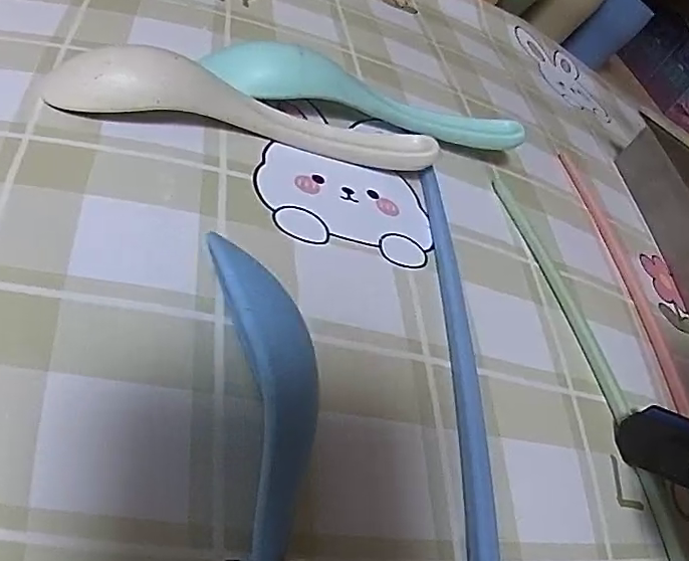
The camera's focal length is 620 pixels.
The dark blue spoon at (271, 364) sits 13.1 centimeters from the camera.
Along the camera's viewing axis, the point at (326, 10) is 33.5 centimeters out.
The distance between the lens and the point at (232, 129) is 22.1 centimeters.
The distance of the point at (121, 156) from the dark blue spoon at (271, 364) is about 9.9 centimeters.
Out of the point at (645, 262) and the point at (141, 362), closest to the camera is the point at (141, 362).
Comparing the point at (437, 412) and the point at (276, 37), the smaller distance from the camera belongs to the point at (437, 412).
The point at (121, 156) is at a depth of 18.8 centimeters.
